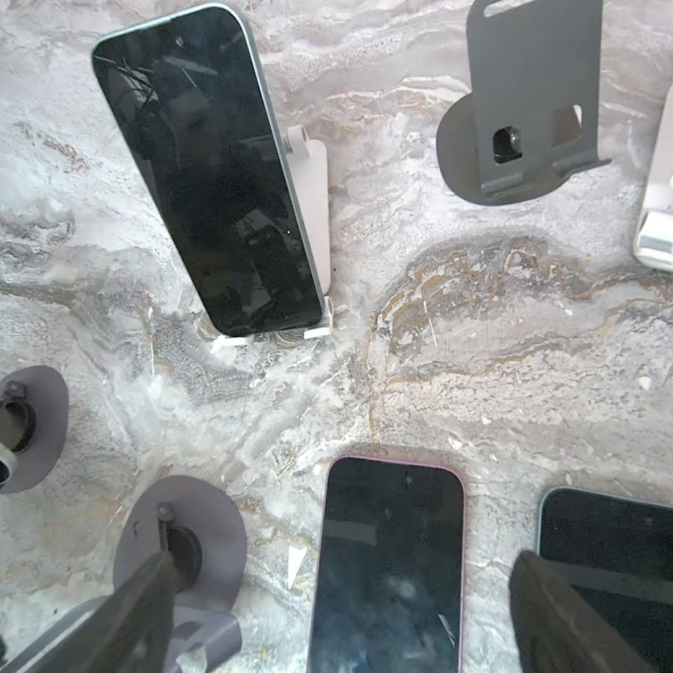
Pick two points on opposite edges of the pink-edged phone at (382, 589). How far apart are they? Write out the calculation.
Physical size ≈ 7.2 cm
Endpoints: (315, 586), (461, 593)
Size in the image = √((461 - 315)² + (593 - 586)²) = 146 px
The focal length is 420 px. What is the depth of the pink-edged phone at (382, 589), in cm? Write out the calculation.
Distance from the camera = focal length × physical size / size in the image = 420 × 7.2 / 146 = 20.7 cm
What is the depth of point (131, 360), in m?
0.29
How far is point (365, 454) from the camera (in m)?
0.23
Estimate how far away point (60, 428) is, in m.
0.29
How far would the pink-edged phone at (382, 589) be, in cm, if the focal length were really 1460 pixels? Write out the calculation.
Distance from the camera = focal length × physical size / size in the image = 1460 × 7.2 / 146 = 72.0 cm
